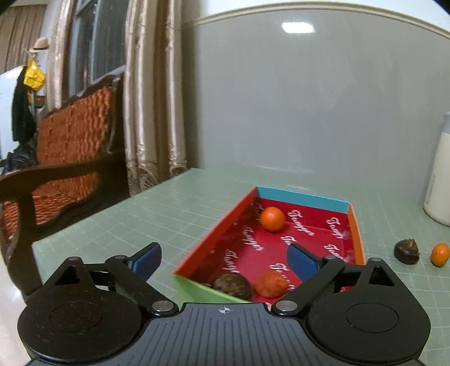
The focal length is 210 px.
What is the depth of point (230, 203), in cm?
42.5
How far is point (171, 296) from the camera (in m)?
0.203
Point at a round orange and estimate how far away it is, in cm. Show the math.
Pixel: (272, 219)
Opposite edges: (261, 213), (285, 225)
Size in the image = sqrt((285 - 261)^2 + (225 - 213)^2) = 27 px
True size ≈ 4.2 cm
Distance = focal length * true size / size in the image = 210 * 4.2 / 27 = 32.7 cm
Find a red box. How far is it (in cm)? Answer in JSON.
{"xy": [355, 225], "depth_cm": 23.4}
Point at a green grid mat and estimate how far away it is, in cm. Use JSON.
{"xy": [157, 208], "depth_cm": 40.2}
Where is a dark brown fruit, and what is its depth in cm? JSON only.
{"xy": [232, 284], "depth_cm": 19.0}
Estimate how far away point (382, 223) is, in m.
0.328
